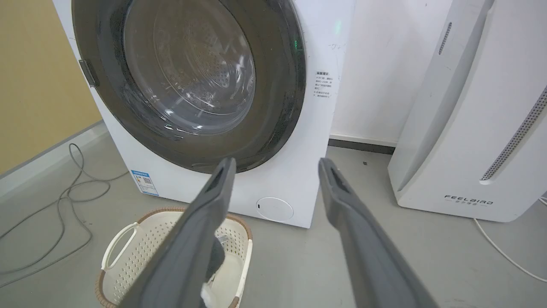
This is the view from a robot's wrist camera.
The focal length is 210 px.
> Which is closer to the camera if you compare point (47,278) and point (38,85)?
point (47,278)
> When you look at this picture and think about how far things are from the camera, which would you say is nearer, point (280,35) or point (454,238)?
point (280,35)
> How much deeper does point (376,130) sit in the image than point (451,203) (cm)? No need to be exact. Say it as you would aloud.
twenty-six centimetres
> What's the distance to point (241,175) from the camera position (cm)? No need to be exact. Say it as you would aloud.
fifty-seven centimetres
